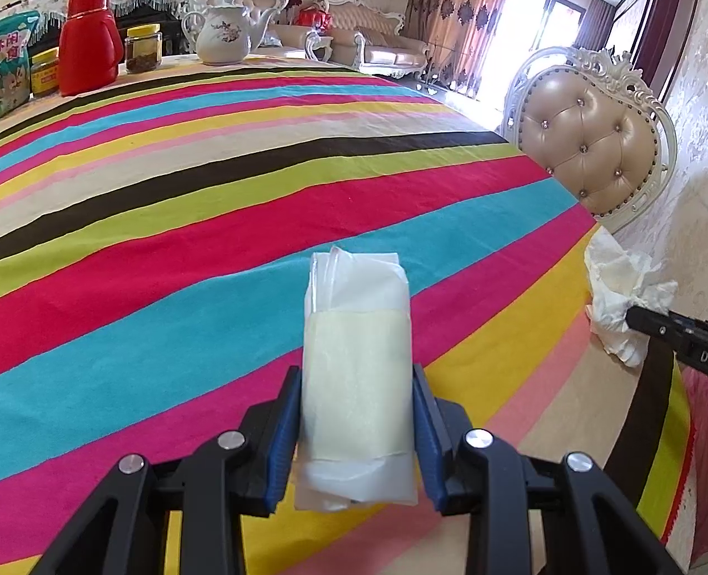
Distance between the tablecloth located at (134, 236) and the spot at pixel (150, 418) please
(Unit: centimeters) 13.8
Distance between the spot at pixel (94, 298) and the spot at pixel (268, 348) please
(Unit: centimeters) 11.7
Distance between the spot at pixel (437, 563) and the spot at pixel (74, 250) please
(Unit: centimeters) 29.0
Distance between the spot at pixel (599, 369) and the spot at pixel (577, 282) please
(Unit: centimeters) 10.1
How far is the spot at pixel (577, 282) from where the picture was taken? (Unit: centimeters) 27.6
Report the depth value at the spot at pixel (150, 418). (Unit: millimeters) 131
